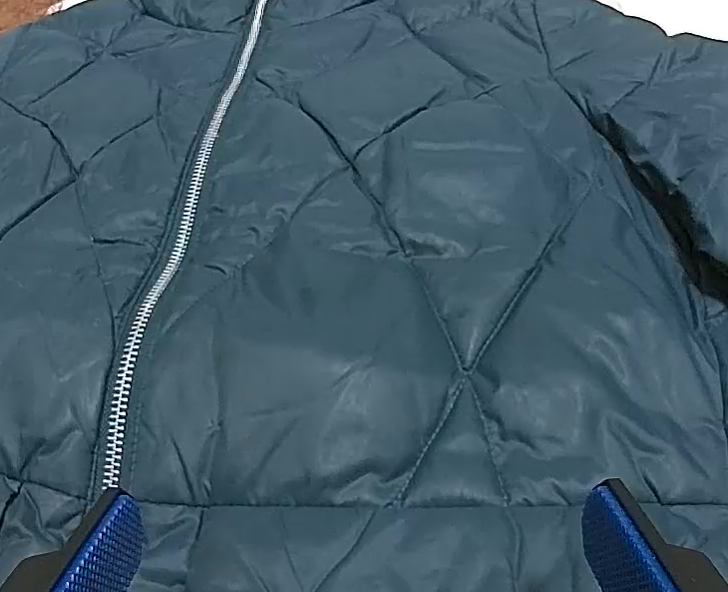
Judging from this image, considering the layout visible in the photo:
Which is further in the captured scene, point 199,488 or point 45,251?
point 45,251

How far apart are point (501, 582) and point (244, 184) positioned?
0.179 meters

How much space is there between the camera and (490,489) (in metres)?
0.167

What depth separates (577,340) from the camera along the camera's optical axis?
0.192 metres

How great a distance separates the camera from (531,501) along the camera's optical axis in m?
0.164

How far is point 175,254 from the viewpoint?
0.231 m

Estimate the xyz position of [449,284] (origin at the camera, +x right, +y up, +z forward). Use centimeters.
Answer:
(2.9, 0.4, 20.8)

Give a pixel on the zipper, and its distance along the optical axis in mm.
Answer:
(176,257), 230 mm

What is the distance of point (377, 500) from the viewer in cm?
16.3

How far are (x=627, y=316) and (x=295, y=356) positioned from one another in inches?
4.43

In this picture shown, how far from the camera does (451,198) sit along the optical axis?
0.715 ft

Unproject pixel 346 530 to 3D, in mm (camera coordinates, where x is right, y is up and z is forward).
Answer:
(-5, -62, 155)

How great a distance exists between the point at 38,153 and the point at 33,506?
19.0cm

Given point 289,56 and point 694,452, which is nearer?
point 694,452

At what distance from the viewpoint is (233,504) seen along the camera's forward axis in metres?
0.163

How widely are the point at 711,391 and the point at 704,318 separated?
0.030 meters

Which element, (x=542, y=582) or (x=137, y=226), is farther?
(x=137, y=226)

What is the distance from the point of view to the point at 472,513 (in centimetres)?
16.0
